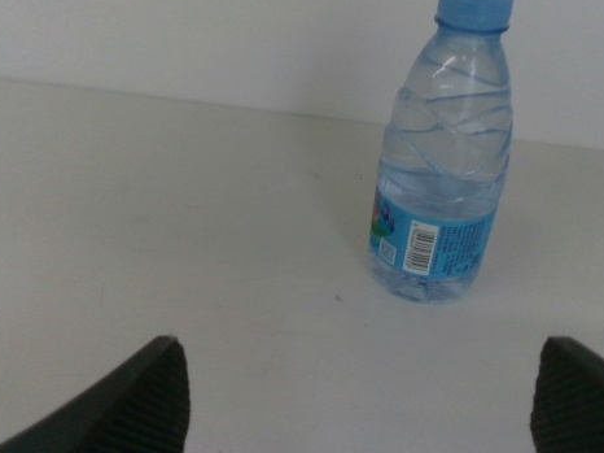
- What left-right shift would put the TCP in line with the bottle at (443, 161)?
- From here, 4.7cm to the right.
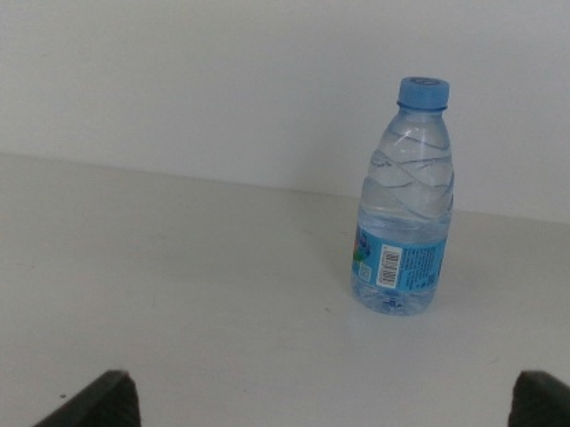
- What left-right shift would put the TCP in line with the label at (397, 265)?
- From here, 6.7cm to the right.
